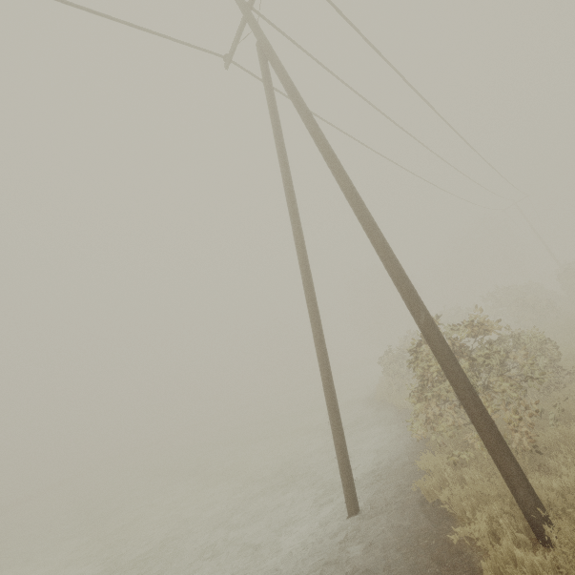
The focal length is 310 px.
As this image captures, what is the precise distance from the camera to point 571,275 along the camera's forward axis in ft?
80.8

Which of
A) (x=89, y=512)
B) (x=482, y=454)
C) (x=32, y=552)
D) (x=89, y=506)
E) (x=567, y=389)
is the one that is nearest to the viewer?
(x=482, y=454)

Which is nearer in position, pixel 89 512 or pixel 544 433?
pixel 544 433

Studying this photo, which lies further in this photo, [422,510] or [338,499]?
[338,499]

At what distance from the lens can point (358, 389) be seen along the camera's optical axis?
27743mm

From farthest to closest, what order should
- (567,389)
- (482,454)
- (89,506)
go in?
(89,506) > (567,389) > (482,454)

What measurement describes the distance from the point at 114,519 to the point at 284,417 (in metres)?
17.0

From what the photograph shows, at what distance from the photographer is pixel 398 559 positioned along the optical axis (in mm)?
4947

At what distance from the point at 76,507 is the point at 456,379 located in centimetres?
3317

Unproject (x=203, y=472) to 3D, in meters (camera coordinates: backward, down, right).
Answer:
(-18.99, 11.72, -5.32)

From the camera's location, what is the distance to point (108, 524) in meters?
15.1

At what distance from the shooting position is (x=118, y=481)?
3224 cm

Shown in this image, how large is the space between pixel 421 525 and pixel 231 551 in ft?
15.9

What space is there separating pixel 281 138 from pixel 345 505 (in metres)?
8.98

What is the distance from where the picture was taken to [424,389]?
7382 mm

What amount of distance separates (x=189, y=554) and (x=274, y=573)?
3833 mm

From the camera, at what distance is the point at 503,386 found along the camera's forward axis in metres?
6.22

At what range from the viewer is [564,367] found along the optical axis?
917 centimetres

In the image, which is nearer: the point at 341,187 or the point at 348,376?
the point at 341,187

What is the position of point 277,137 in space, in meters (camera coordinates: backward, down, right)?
(-7.25, -3.52, -0.26)

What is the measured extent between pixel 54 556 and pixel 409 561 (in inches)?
659
